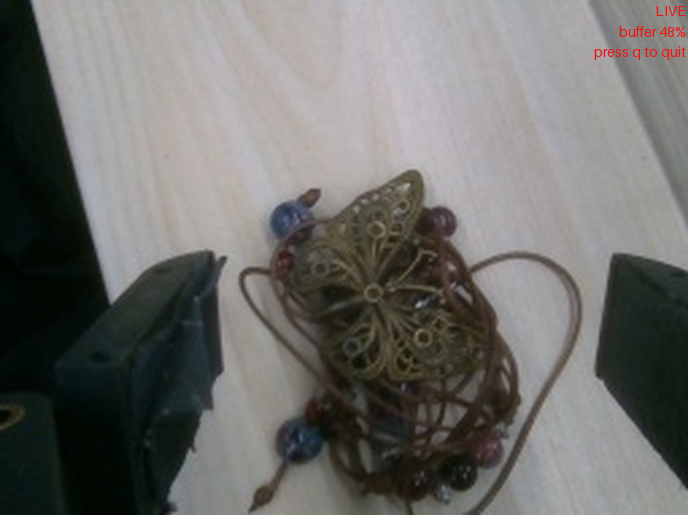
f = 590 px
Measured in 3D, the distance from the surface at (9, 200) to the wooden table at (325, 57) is 156mm.
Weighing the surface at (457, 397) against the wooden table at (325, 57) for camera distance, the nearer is the surface at (457, 397).
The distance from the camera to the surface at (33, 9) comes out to 144mm.
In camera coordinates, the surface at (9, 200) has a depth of 231mm.
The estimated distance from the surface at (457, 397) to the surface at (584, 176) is 64mm.
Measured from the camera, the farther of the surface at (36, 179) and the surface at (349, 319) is the surface at (36, 179).
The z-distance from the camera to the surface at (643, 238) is 141mm.
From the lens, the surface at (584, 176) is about 143mm away.
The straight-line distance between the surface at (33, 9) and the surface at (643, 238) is 160mm.
